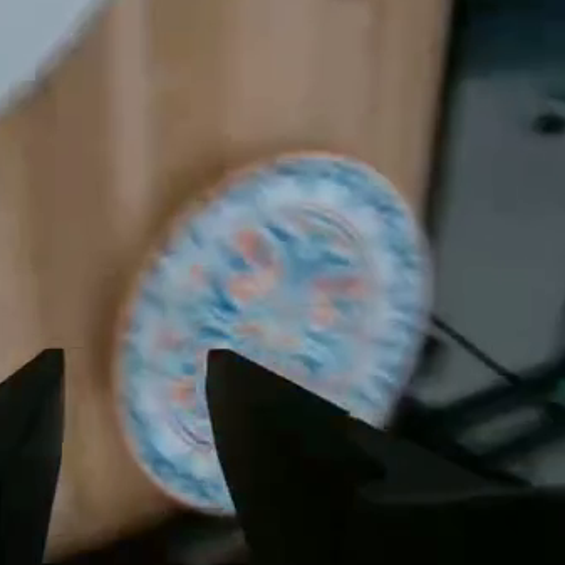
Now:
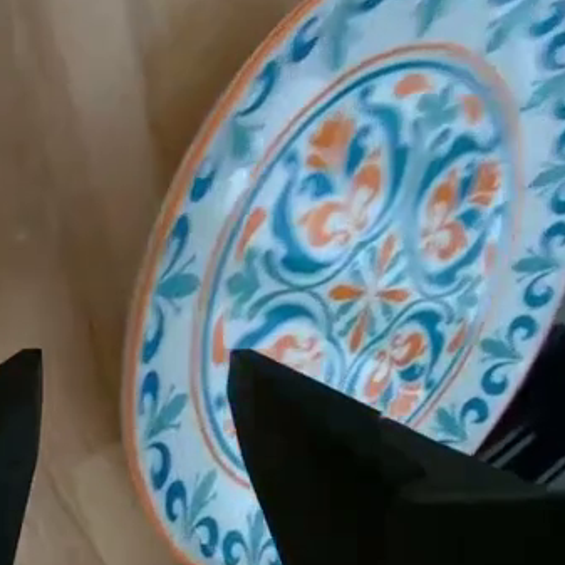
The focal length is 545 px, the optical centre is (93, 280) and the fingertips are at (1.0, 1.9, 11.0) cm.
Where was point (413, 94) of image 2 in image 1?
[300, 226]
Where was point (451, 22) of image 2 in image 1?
[319, 193]
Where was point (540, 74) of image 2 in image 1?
[379, 228]
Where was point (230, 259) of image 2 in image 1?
[184, 295]
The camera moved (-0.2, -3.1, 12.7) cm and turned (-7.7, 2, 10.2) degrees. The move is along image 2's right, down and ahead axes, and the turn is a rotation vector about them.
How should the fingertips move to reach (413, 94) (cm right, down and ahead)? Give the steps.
In image 1: (300, 226)
Lens distortion: small
Without the rotation = (300, 226) rotated by (7.7, -2, -10.2) degrees = (264, 117)
Parallax in x = 264 - 413 = -149 px
Pixels from centre = 264 - 93 = 171 px
Depth = (focal length · move right - pixels from centre · move ahead) / parallax = (545 · (-0.2) - 171 · 12.7) / (-149) = (-109 - 2171.7) / (-149) = -2280.7 / (-149) = 15.3 cm
Right of the camera = (x - centre x) · depth / focal length = (413 - 93) · 15.3 / 545 = 9.0 cm
Down from the camera = (y - centre y) · depth / focal length = (94 - 280) · 15.3 / 545 = -5.2 cm
Offset = (right, down, depth) - fingertips = (9.0, -5.2, 15.3) - (1.0, 1.9, 11.0) = (8.0, -7.1, 4.3) cm
Between the fingers? no
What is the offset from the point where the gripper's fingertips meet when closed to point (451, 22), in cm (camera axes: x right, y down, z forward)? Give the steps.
In image 1: (319, 193)
Lens distortion: small
Without the rotation = (319, 193) rotated by (7.7, -2, -10.2) degrees = (279, 79)
Parallax in x = 279 - 451 = -172 px
Pixels from centre = 279 - 93 = 186 px
Depth = (focal length · move right - pixels from centre · move ahead) / parallax = (545 · (-0.2) - 186 · 12.7) / (-172) = (-109 - 2362.2) / (-172) = -2471.2 / (-172) = 14.4 cm
Right of the camera ≈ 9.6 cm
Down from the camera ≈ -6.9 cm
Offset = (right, down, depth) - fingertips = (9.6, -6.9, 14.4) - (1.0, 1.9, 11.0) = (8.6, -8.8, 3.4) cm
Between the fingers? no
